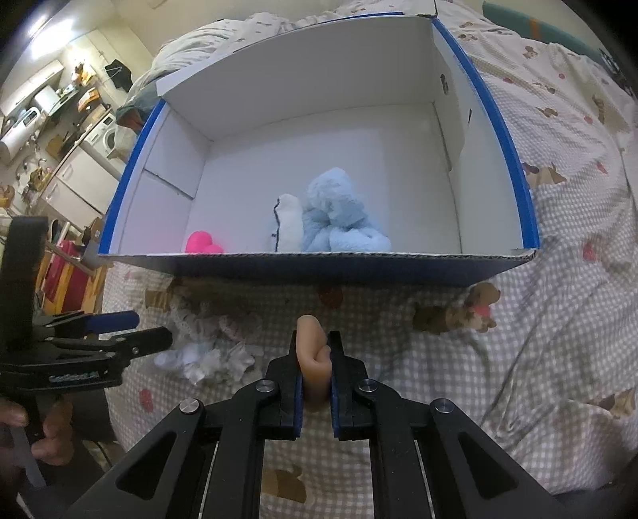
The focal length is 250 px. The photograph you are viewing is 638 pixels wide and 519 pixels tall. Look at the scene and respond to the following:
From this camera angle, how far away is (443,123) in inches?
7.74

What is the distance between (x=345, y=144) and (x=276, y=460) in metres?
0.303

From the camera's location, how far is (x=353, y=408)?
0.070m

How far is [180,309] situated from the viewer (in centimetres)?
19.1

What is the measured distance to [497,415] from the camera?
11.0cm

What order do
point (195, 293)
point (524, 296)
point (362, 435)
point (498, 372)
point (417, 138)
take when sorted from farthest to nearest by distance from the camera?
point (195, 293) > point (417, 138) > point (524, 296) > point (498, 372) > point (362, 435)

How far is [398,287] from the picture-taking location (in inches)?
7.63

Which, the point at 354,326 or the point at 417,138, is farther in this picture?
the point at 417,138

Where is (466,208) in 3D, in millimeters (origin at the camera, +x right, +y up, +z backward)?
(117, 54, -162)

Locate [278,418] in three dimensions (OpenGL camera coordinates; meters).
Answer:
(-0.012, -0.044, -0.066)

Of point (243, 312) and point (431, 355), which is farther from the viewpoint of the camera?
point (243, 312)

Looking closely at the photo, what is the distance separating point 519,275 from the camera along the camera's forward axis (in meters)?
0.156

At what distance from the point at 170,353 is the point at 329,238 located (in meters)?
0.162

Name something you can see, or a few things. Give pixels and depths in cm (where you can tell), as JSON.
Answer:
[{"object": "tag", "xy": [203, 355]}, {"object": "light blue plush toy", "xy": [339, 216], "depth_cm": 18.2}, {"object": "checked bedspread", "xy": [558, 280]}, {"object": "pink heart", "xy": [201, 244], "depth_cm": 24.0}, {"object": "small brown plush dog", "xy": [459, 311], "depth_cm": 16.6}, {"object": "washing machine", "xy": [104, 138]}]

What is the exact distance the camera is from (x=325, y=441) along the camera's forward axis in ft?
0.446

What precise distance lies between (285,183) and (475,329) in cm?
23.0

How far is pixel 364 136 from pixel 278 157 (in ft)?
0.343

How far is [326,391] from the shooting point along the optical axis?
0.089 m
